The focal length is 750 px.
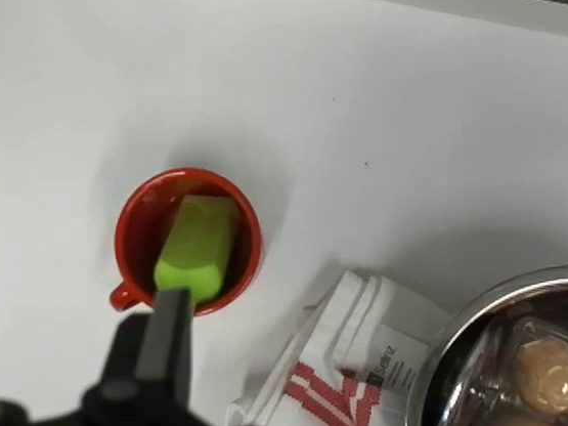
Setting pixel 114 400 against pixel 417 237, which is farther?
pixel 417 237

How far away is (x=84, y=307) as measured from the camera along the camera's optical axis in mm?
526

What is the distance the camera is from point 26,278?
0.53 metres

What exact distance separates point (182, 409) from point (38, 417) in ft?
1.48

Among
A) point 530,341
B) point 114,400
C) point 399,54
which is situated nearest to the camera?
point 114,400

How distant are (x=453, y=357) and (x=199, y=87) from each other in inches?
10.13

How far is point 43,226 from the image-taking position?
1.756 feet

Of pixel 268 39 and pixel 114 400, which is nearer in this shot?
pixel 114 400

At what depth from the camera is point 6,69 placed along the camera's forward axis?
552mm

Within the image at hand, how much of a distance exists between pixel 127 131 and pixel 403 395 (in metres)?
0.27

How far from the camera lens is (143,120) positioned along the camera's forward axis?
1.777 ft

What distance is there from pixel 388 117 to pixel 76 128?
0.737 ft

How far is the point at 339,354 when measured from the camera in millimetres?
496

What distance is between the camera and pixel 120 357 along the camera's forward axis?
0.13 metres

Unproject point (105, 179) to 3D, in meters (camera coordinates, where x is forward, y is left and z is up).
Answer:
(0.538, 0.129, 0.024)

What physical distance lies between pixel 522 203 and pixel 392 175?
90 millimetres

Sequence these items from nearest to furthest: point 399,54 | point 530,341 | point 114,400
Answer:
point 114,400, point 530,341, point 399,54

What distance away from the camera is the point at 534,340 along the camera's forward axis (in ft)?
1.48

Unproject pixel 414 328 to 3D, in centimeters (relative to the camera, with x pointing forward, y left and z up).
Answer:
(50.4, -8.7, -7.7)

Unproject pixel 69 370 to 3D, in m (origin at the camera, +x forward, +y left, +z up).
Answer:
(0.522, 0.152, -0.111)

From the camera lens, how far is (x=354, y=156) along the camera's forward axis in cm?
53.1

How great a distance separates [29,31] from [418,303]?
34.5cm
